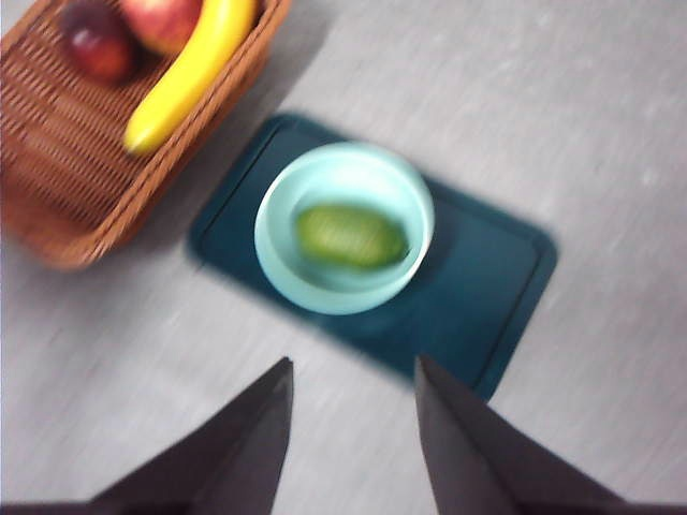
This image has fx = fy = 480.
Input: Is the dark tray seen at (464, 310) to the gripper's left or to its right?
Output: right
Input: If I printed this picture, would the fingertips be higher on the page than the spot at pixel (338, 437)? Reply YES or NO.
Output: YES
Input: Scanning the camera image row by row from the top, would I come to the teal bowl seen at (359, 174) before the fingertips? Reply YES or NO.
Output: YES
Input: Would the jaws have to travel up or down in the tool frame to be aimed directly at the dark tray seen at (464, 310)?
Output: down
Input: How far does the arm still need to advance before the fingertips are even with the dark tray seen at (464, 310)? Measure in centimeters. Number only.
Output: 22.2
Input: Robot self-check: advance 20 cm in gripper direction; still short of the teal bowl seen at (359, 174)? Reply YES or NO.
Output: YES
